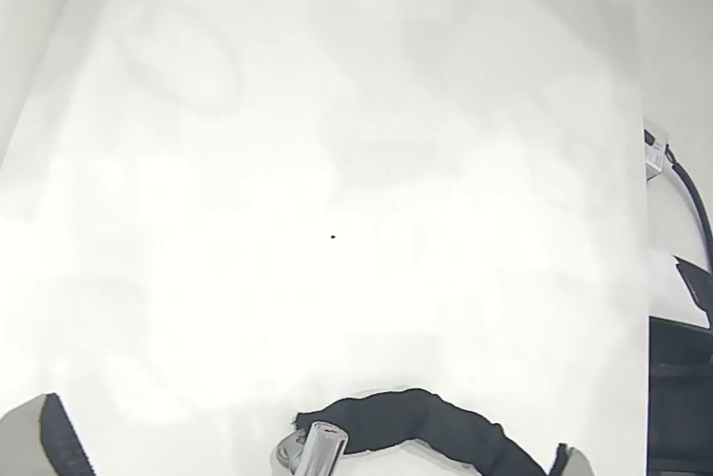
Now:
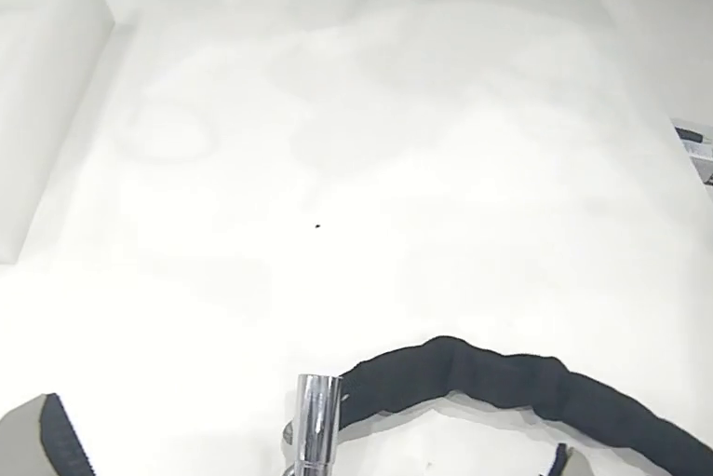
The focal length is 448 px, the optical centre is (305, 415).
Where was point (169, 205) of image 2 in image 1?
[181, 163]
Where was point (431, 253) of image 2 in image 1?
[426, 293]
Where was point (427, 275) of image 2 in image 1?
[419, 315]
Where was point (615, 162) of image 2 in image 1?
[593, 238]
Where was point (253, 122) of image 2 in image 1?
[283, 79]
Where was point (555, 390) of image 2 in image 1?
[494, 454]
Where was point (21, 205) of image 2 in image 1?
[3, 117]
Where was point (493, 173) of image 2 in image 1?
[496, 221]
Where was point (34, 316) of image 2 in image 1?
[18, 268]
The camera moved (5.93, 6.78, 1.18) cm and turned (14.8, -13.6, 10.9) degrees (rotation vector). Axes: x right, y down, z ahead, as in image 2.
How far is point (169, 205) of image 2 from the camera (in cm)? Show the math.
In image 1: (181, 163)
Lens distortion: small
Without the rotation = (181, 163) rotated by (-14.8, 13.6, -10.9) degrees = (268, 320)
Shift in y = 320 - 205 = 115 px
Pixels from centre = 320 - 415 = -95 px
Depth = (focal length * move down - pixels from centre * move ahead) / shift = (448 * 6.78 - (-95) * 1.18) / 115 = (3037.44 - (-112.1)) / 115 = 3149.54 / 115 = 27.4 cm
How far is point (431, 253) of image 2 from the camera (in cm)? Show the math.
In image 1: (426, 293)
Lens distortion: small
Without the rotation = (426, 293) rotated by (-14.8, 13.6, -10.9) degrees = (525, 374)
Shift in y = 374 - 253 = 121 px
Pixels from centre = 374 - 415 = -41 px
Depth = (focal length * move down - pixels from centre * move ahead) / shift = (448 * 6.78 - (-41) * 1.18) / 121 = (3037.44 - (-48.38)) / 121 = 3085.82 / 121 = 25.5 cm
